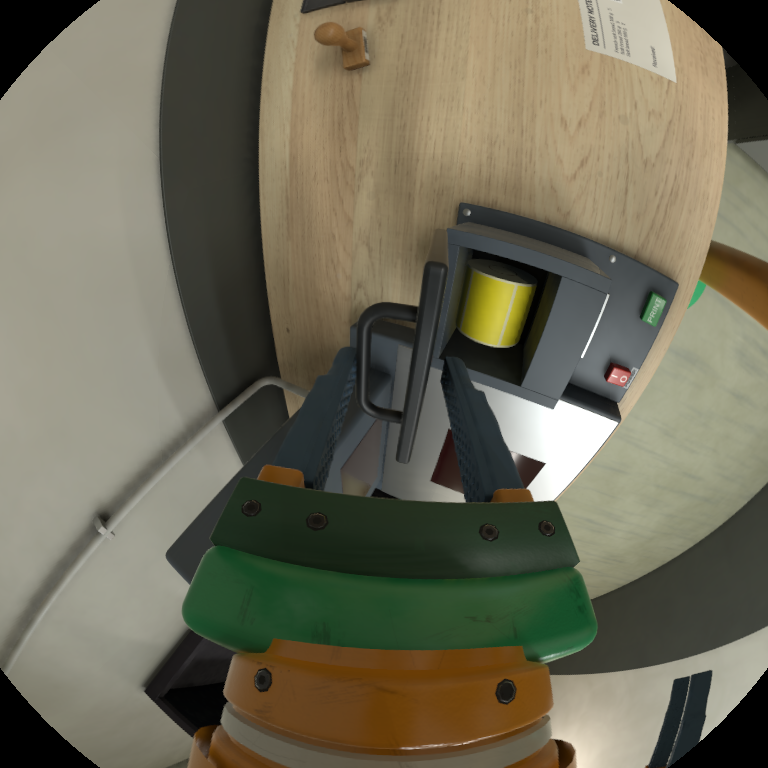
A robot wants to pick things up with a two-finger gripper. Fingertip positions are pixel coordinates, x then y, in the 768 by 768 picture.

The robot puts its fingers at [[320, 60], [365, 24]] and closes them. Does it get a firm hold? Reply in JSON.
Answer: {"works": true}

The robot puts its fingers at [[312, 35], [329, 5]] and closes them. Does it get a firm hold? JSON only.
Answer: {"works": false, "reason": "misses"}

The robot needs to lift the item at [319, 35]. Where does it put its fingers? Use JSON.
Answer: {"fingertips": [[335, 61], [340, 19]]}

